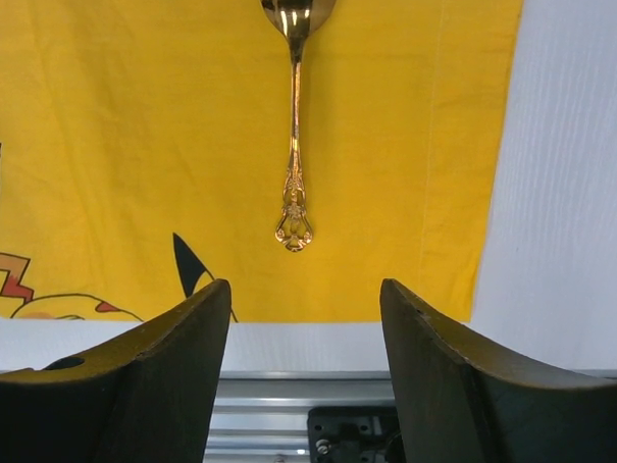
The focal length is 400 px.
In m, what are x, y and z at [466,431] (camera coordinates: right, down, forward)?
(0.027, 0.034, 0.067)

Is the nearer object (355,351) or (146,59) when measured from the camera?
(146,59)

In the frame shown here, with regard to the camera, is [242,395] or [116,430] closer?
[116,430]

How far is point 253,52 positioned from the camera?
0.234m

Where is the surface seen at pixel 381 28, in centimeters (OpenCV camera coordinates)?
(4.2, -11.5, 22.4)

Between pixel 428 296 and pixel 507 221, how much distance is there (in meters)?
0.076

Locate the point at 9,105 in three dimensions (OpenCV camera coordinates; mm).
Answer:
(-191, -81, 255)

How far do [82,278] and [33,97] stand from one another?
134 millimetres

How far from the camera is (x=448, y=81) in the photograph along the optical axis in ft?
0.766

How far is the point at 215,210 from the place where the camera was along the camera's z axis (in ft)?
0.910

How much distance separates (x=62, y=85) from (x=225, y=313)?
20.4cm

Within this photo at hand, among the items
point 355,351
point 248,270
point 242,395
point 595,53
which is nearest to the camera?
point 595,53

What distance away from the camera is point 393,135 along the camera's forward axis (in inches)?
9.78

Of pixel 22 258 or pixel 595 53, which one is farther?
pixel 22 258

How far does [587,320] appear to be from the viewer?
0.980ft

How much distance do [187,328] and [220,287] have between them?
0.039 meters

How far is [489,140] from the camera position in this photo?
24.6 centimetres

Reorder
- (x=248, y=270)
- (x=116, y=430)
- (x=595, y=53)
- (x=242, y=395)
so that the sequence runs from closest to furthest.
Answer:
(x=116, y=430)
(x=595, y=53)
(x=248, y=270)
(x=242, y=395)

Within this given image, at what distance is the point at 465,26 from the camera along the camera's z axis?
0.221 meters

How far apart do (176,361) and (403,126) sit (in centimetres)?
20.3

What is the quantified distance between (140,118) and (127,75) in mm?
26

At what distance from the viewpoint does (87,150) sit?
0.264 metres

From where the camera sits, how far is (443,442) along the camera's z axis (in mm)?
79
